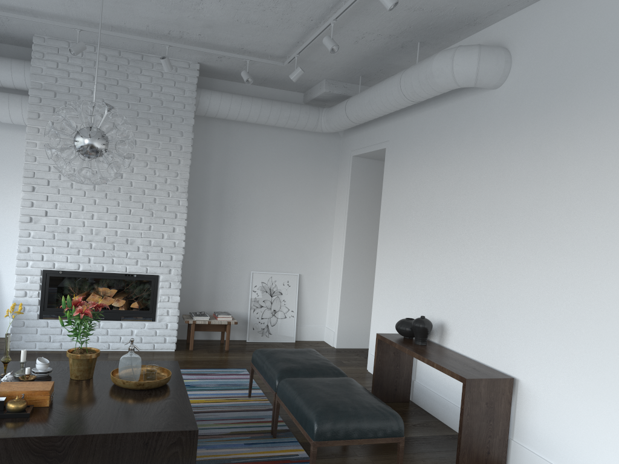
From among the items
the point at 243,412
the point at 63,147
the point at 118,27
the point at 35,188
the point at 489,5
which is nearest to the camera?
the point at 63,147

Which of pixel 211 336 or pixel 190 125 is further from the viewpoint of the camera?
pixel 211 336

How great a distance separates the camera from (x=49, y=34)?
5.38 meters

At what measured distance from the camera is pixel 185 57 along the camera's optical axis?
580cm

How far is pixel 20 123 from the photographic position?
18.4ft

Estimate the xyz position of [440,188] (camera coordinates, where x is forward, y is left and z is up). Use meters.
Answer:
(4.75, -1.16, 0.39)

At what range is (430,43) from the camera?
4.74 metres

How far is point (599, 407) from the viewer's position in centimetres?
301

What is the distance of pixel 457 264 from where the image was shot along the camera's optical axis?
4.42 metres

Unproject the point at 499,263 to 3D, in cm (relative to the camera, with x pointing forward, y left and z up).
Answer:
(393, -139, -23)

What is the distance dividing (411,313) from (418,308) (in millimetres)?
130

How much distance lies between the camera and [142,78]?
575 cm

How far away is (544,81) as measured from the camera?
3625mm

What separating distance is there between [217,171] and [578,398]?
4743mm

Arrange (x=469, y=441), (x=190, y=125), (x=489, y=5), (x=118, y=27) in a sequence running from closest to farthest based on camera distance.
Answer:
(x=469, y=441) → (x=489, y=5) → (x=118, y=27) → (x=190, y=125)

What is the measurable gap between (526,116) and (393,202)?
6.53 feet

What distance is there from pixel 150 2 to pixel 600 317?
3.99m

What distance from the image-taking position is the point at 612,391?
2946mm

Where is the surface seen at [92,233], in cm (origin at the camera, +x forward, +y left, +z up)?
(567, 229, -2)

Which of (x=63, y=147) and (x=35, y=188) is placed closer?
(x=63, y=147)

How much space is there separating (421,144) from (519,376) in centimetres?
238

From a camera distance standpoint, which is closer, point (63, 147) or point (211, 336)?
point (63, 147)

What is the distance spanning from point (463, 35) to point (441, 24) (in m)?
0.31
